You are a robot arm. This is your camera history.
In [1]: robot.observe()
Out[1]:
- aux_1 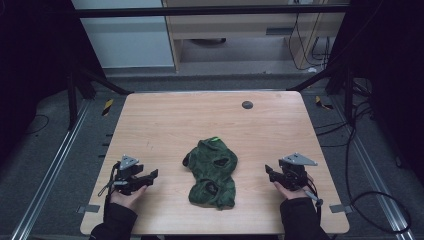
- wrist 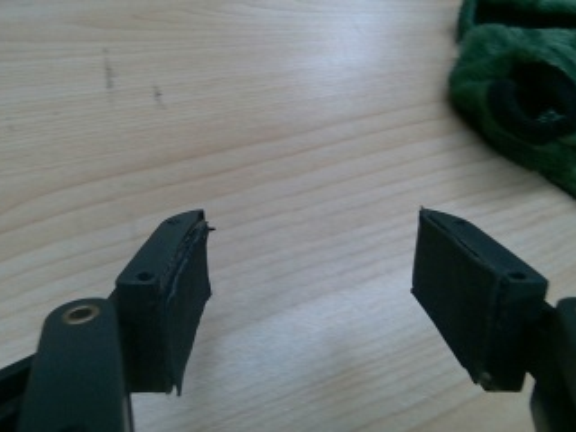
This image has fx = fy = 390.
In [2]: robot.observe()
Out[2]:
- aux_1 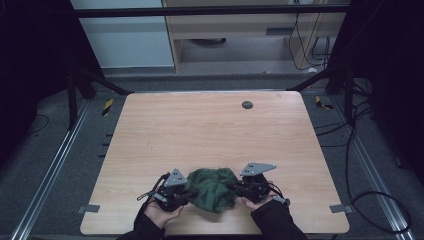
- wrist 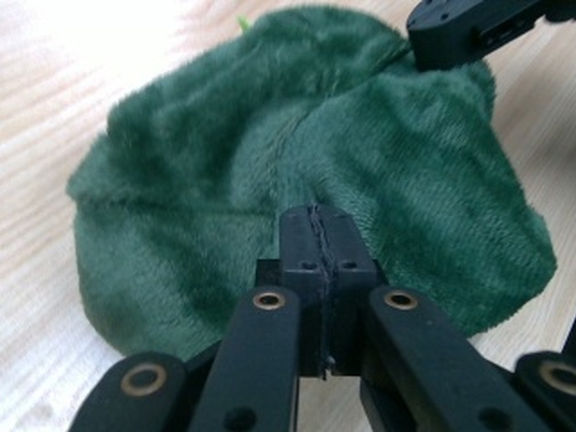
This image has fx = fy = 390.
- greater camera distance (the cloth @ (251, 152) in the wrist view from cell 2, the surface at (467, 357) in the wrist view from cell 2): the cloth @ (251, 152) in the wrist view from cell 2
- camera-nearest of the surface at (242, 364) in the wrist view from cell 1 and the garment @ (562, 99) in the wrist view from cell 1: the surface at (242, 364) in the wrist view from cell 1
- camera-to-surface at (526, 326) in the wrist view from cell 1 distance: 73 mm
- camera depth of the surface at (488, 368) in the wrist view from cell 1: 76 mm
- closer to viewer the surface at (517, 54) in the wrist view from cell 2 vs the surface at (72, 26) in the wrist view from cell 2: the surface at (72, 26) in the wrist view from cell 2
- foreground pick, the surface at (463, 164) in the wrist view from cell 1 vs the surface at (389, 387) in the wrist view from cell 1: the surface at (389, 387) in the wrist view from cell 1
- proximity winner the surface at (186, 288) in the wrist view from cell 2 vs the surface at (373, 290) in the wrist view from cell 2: the surface at (373, 290) in the wrist view from cell 2
